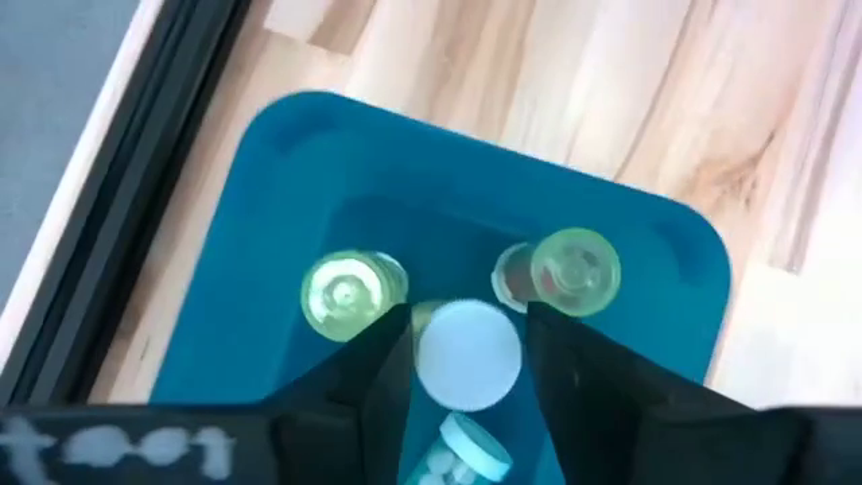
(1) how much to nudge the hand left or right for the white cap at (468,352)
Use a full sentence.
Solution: The left/right displacement of the white cap at (468,352) relative to the tool tip is 0.2 cm left.
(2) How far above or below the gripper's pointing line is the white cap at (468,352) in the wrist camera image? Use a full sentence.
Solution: In the tool frame, the up-or-down offset from the tool line to the white cap at (468,352) is 0.2 cm down.
